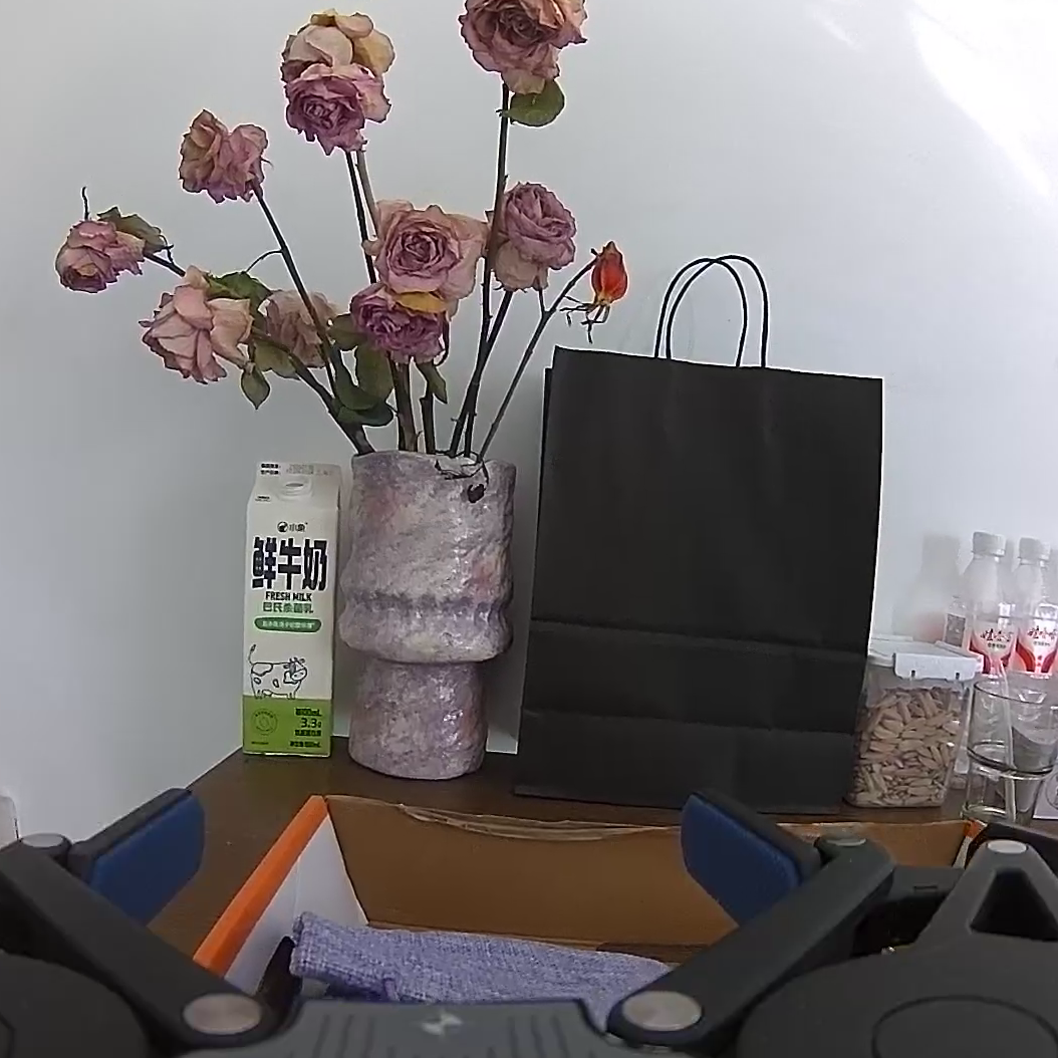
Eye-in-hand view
Along the camera's depth axis, is the black paper bag located at (710, 502) farther or closer than the purple cloth located at (352, 960)?
Answer:
Farther.
Compared with the milk carton located at (291, 534), is the black paper bag located at (710, 502) on the right or the left in the picture?
Answer:
Right.
With the purple cloth located at (352, 960) as the goal, is the required motion of the black paper bag located at (710, 502) to the left or to the right in the image?
Answer:
Left.
The milk carton located at (291, 534) doesn't move. Which direction in the frame, up or down, does the purple cloth located at (352, 960) have to travel to reach it?
Answer:
Up.
With fingers that open to 10cm, is the milk carton located at (291, 534) too wide for the gripper to close around it?
Answer:
No.
Does the purple cloth located at (352, 960) need to move down or up in the image so that it reaches the black paper bag located at (710, 502)?
Answer:
Up.
